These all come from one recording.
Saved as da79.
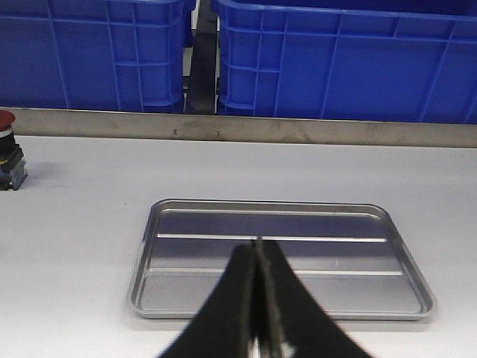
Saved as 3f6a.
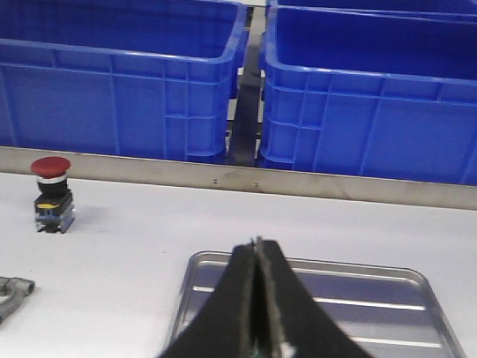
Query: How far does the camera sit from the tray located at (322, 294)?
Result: 16.5 in.
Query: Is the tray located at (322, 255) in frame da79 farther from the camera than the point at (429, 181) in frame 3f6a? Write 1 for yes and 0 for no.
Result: 0
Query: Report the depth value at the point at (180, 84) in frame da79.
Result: 22.8 in.
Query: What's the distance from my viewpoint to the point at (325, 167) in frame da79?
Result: 21.2 in.
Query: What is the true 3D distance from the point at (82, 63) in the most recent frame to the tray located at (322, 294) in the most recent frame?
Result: 15.0 in.
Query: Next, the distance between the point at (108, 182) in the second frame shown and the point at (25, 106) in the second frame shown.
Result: 5.6 in.
